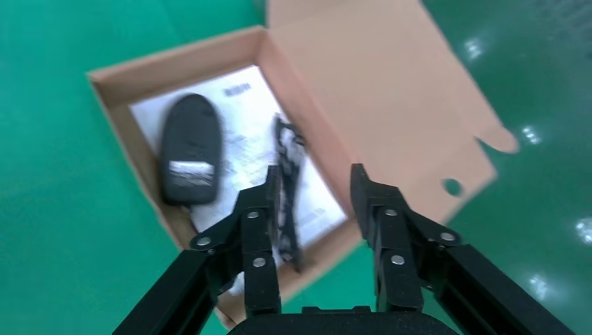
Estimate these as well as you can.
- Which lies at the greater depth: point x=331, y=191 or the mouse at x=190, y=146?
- Point x=331, y=191.
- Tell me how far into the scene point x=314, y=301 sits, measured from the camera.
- 12.5 in.
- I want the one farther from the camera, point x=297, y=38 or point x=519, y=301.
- Point x=297, y=38.
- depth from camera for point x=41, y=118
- 11.0 in.
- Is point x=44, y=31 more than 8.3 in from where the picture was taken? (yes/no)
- Yes.
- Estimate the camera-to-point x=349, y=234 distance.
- 12.2 in.
